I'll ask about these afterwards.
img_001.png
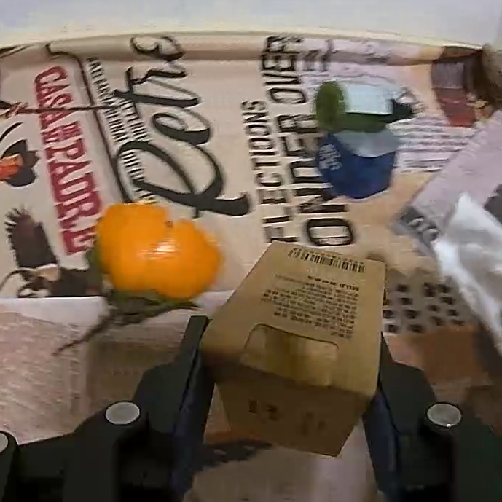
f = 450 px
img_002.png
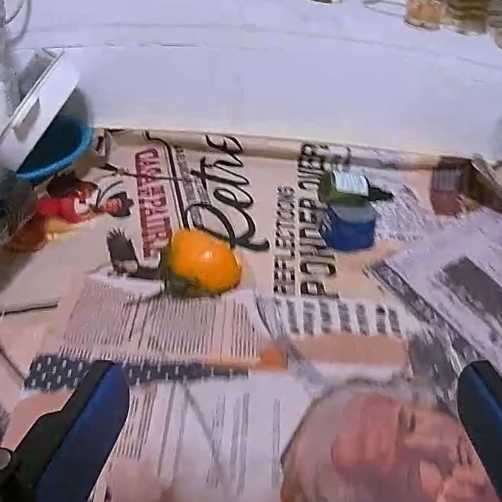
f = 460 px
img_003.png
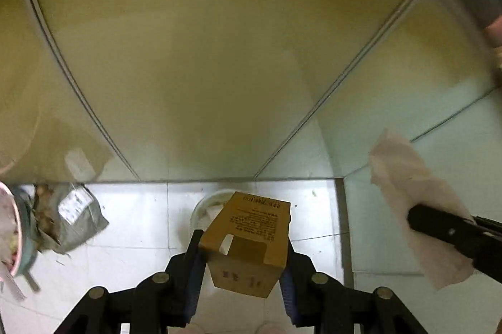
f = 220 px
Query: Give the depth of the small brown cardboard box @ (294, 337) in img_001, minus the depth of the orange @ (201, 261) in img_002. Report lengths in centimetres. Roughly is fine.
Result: -33
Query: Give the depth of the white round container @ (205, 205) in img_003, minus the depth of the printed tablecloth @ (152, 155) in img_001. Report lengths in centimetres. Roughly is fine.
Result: 20
